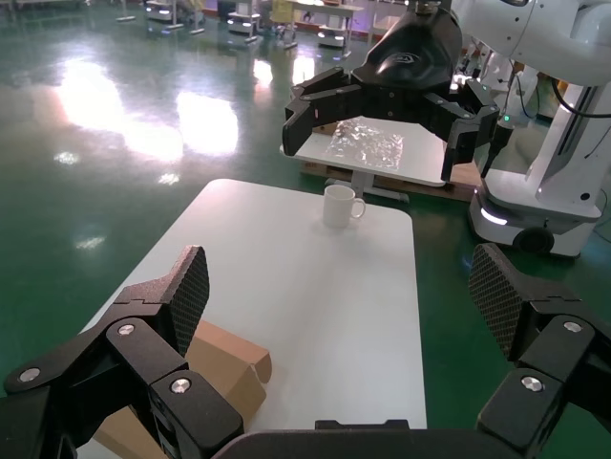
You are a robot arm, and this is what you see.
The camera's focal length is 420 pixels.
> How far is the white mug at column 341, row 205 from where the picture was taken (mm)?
Roughly 1046 mm from the viewpoint.
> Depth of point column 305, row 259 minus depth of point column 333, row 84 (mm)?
Depth difference is 620 mm.
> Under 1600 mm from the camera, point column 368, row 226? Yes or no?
yes
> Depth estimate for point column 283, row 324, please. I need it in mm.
Point column 283, row 324 sits about 776 mm away.
